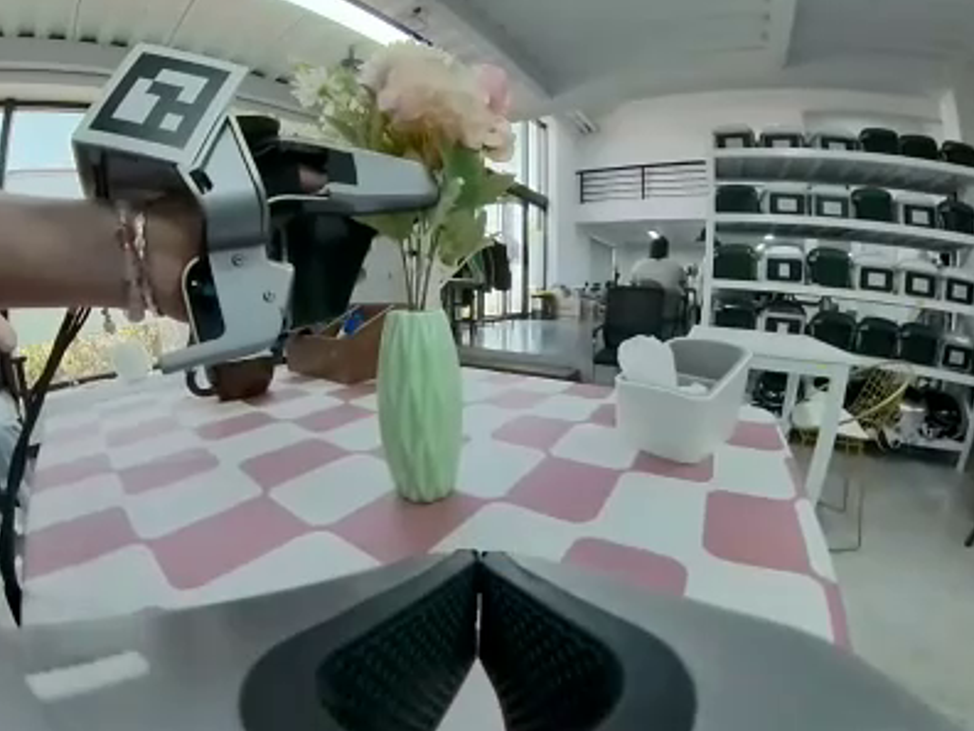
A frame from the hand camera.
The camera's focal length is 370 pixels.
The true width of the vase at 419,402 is 2.1 inches.
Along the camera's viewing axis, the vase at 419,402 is 8.4 inches out.
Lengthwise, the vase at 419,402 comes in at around 4.9 inches.
